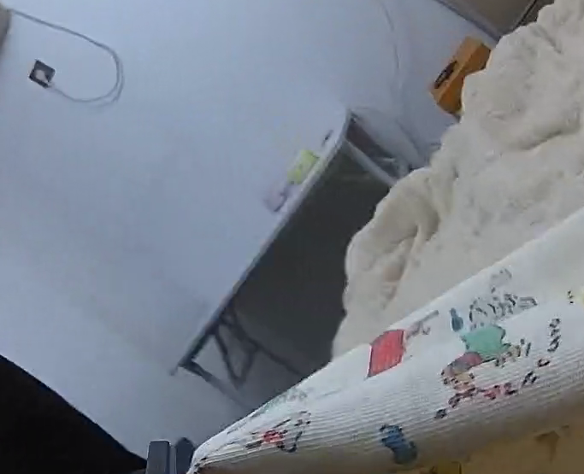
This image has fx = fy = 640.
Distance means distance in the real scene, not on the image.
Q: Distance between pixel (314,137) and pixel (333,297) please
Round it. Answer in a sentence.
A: From pixel (314,137) to pixel (333,297) it is 0.6 m.
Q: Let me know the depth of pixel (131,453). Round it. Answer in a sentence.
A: Pixel (131,453) sits 2.0 m from the camera.
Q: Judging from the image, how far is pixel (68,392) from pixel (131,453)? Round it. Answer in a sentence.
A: Pixel (131,453) lies at a distance from pixel (68,392) of about 0.4 m.
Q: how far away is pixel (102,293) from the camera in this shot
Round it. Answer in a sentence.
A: The range from the camera to pixel (102,293) is 2.6 m.
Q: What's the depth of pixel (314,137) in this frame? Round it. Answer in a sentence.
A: Measured from the camera, pixel (314,137) is 2.2 m away.
